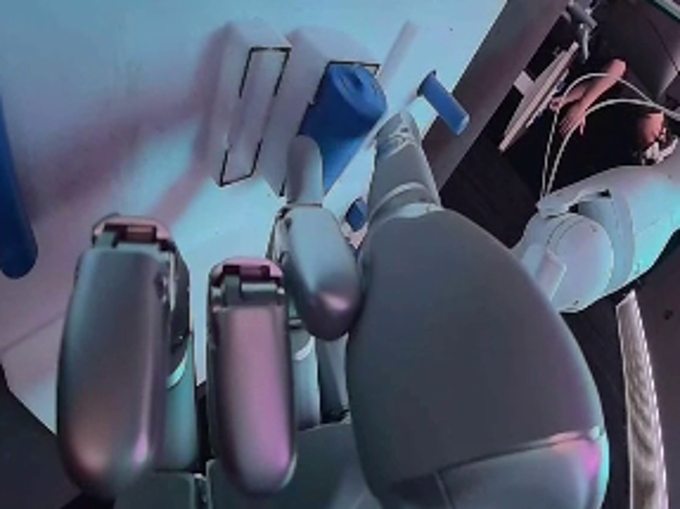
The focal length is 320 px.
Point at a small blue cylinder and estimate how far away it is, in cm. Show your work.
Pixel: (347, 105)
Edges: (311, 105), (362, 141)
Size in the image = sqrt((362 - 311)**2 + (141 - 105)**2) = 62 px
True size ~ 2.3 cm
Distance from the camera = focal length * true size / size in the image = 320 * 2.3 / 62 = 11.9 cm
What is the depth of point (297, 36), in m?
0.114
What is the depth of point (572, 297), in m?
0.281
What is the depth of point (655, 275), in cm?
224.0
